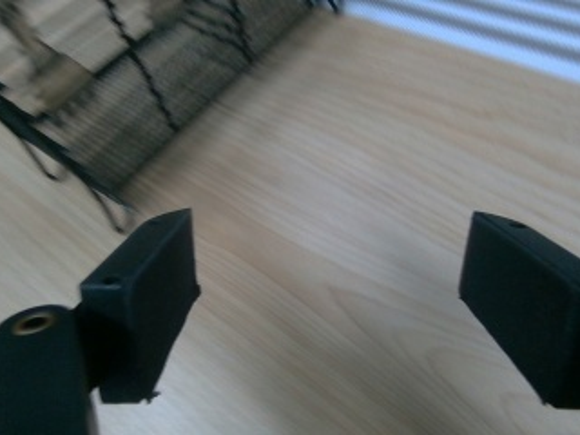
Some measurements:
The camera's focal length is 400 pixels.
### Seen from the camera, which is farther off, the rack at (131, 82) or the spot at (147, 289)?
the rack at (131, 82)

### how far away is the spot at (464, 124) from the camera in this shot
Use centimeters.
21.1 cm

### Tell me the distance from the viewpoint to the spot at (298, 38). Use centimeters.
26.3 cm

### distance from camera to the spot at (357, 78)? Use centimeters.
23.8 cm

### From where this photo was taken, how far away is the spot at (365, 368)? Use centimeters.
15.8 cm

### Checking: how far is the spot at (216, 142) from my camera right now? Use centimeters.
22.8 cm

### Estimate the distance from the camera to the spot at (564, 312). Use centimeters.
6.8 cm

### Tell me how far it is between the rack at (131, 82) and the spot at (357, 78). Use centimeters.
14.9 cm

